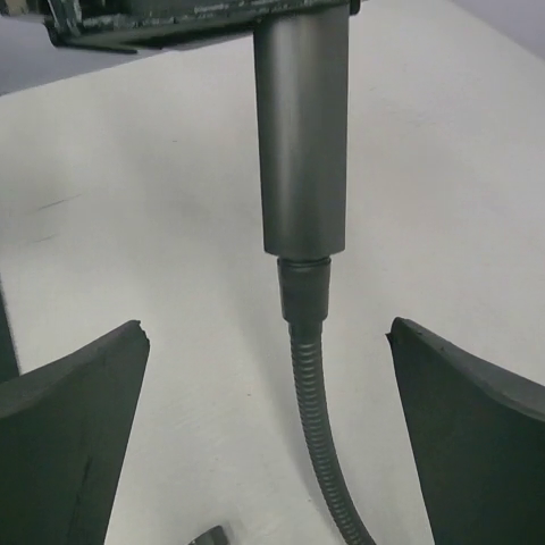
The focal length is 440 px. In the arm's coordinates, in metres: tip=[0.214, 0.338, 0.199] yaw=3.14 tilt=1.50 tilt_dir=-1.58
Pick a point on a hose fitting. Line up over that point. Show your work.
Hose fitting: pixel (305, 293)
Where the gripper would land: (268, 460)
Error right in the picture ≈ 0.014 m
Error up in the picture ≈ 0.023 m
Picture right, in the arm's axes = (cos(yaw), sin(yaw)) = (cos(3.14), sin(3.14)) = (-1.000, 0.002)
Picture up, in the arm's axes = (-sin(yaw), cos(yaw)) = (-0.002, -1.000)
Move = error right × picture right + error up × picture up = 0.014 × (-1.000, 0.002) + 0.023 × (-0.002, -1.000) = (-0.014, -0.023) m
Goal = tip + move = (0.214, 0.338) + (-0.014, -0.023) = (0.200, 0.315) m
Distance to move = √((-0.014)² + (-0.023)²) = 0.027 m
Lined up to begin with (within 0.02 m)? 0.027 ≥ 0.02, so no
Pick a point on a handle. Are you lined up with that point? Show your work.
Handle: pixel (301, 136)
Where the gripper would land: (268, 460)
Error right in the picture ≈ 0.010 m
Error up in the picture ≈ 0.053 m
Picture right, in the arm's axes = (cos(yaw), sin(yaw)) = (cos(3.14), sin(3.14)) = (-1.000, 0.002)
Picture up, in the arm's axes = (-sin(yaw), cos(yaw)) = (-0.002, -1.000)
Move = error right × picture right + error up × picture up = 0.010 × (-1.000, 0.002) + 0.053 × (-0.002, -1.000) = (-0.010, -0.053) m
Goal = tip + move = (0.214, 0.338) + (-0.010, -0.053) = (0.204, 0.285) m
Distance to move = √((-0.010)² + (-0.053)²) = 0.054 m
Lined up (within 0.02 m)? 0.054 ≥ 0.02, so no
